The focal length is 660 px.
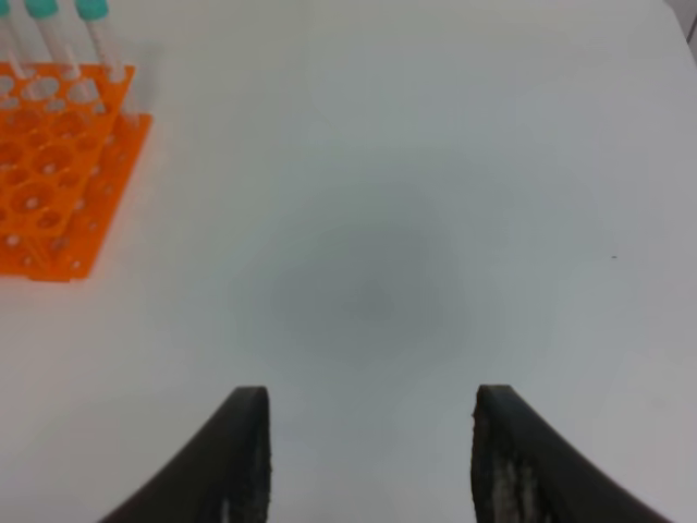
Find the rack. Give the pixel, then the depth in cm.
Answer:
(54,185), 43.6 cm

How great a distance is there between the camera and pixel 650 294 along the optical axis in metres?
0.434

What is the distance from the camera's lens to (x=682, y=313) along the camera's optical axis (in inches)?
16.74

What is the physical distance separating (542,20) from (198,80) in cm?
32.0

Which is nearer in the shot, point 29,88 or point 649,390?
point 649,390

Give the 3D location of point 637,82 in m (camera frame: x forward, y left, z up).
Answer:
(0.565, -0.241, 0.152)

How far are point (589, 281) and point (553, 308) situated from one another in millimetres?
35

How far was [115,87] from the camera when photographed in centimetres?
49.5

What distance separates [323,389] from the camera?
1.297 ft

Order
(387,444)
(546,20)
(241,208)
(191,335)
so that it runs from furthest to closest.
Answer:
(546,20) → (241,208) → (191,335) → (387,444)

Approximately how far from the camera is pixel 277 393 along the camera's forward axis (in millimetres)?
394

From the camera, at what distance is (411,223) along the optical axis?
47.2 cm

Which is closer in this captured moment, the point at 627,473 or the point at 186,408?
the point at 627,473

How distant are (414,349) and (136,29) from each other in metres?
0.414

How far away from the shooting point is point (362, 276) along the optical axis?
0.445 meters

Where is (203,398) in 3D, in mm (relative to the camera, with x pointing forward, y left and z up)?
(394, 88, -81)

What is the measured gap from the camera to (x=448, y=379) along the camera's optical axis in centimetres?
39.8

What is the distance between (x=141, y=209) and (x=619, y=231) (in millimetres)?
341
